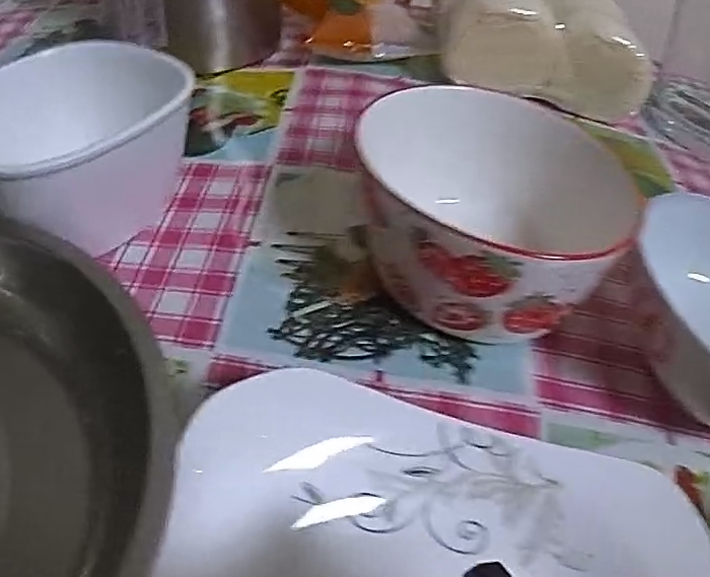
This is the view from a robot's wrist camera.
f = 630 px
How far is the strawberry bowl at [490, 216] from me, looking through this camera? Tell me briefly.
Looks like 11.4 inches.
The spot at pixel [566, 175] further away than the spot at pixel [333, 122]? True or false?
false
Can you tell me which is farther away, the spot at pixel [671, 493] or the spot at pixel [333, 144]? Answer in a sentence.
That would be the spot at pixel [333, 144].
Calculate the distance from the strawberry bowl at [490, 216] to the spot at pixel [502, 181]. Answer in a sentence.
They're about 0.7 inches apart.
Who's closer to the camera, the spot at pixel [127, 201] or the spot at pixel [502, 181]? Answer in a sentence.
The spot at pixel [127, 201] is in front.
